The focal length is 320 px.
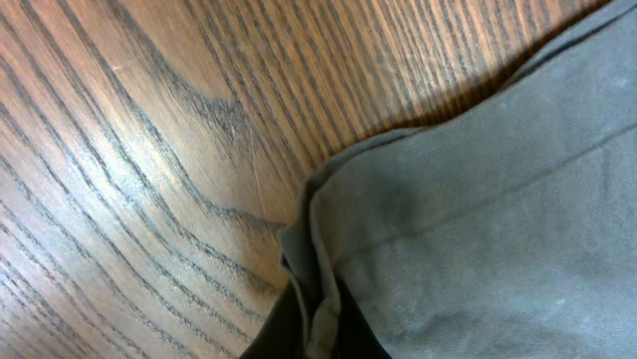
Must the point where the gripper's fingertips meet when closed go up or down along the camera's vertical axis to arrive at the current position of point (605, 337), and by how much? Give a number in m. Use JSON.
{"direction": "down", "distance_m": 0.021}

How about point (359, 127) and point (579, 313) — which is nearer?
point (359, 127)

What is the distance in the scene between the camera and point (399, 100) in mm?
86

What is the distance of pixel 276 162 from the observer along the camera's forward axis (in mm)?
89

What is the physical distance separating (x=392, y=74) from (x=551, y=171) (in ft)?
0.18

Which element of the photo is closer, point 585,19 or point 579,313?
point 585,19

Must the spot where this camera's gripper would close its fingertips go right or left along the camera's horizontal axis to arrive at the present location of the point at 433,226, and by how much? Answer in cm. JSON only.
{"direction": "right", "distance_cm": 3.5}

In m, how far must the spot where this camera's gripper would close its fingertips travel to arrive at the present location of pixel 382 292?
0.02

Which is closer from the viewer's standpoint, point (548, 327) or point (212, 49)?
point (212, 49)

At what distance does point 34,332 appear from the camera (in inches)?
3.89

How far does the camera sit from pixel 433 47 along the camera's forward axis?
0.08 meters

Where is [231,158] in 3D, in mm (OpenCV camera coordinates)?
(-24, -6, 88)

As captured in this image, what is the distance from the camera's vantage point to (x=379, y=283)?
99mm

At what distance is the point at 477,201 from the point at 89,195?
0.11 meters

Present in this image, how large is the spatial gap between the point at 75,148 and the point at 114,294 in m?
0.04

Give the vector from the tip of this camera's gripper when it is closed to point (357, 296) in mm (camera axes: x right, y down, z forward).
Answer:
(13, 2, 4)

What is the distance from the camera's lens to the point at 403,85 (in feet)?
0.28

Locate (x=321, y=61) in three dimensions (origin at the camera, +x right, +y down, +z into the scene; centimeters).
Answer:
(0.1, -3.0, 8.2)

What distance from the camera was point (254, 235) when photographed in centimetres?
9.4

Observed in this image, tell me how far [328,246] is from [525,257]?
0.205 ft

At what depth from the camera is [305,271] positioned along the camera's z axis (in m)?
0.09

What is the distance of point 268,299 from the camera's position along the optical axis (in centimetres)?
10.0

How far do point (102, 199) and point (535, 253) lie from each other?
13.0 cm

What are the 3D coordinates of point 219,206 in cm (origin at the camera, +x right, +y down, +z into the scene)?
(-2.8, 0.7, 9.1)
